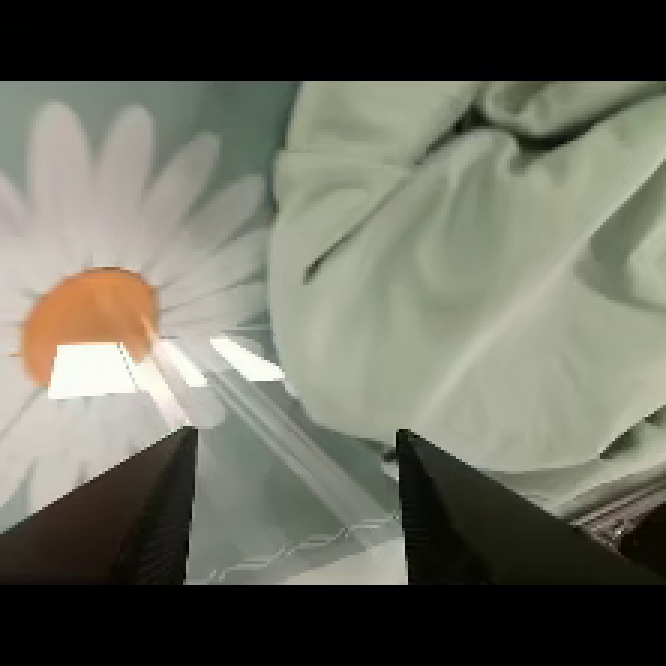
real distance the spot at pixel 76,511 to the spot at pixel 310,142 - 0.156 metres
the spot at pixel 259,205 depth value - 0.214 metres
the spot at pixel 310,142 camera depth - 0.216 metres
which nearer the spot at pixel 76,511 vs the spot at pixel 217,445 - the spot at pixel 76,511
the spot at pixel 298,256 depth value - 0.231 metres
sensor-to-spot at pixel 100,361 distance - 0.201 metres
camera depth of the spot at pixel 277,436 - 0.268 metres
